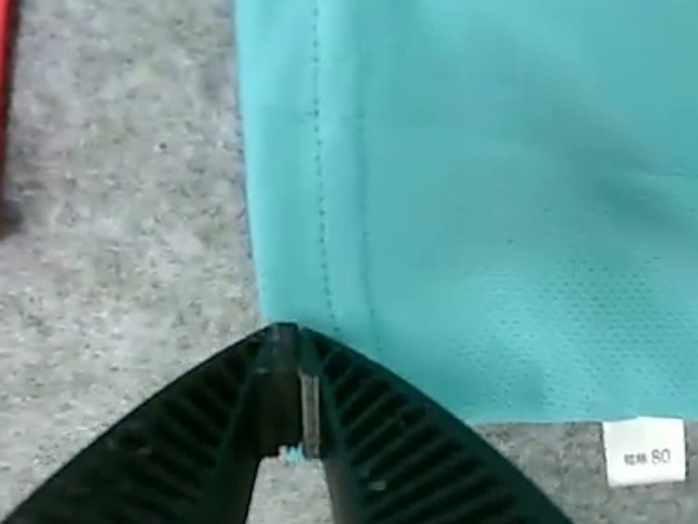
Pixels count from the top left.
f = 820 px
The spot at pixel column 631, row 31 lies at roughly 5 inches from the camera.
The spot at pixel column 608, row 388 lies at roughly 6 inches from the camera.
The spot at pixel column 445, row 515 lies at roughly 4 inches from the camera.
The spot at pixel column 189, row 113 lies at roughly 5 inches from the camera.
The spot at pixel column 501, row 223 lies at roughly 5 inches from the camera.
The spot at pixel column 584, row 213 lies at roughly 5 inches from the camera.
The distance from the camera to the spot at pixel column 434, row 87 is 5 inches.
The Euclidean distance from the spot at pixel column 189, row 113 to the spot at pixel column 631, row 31 measures 3 inches.
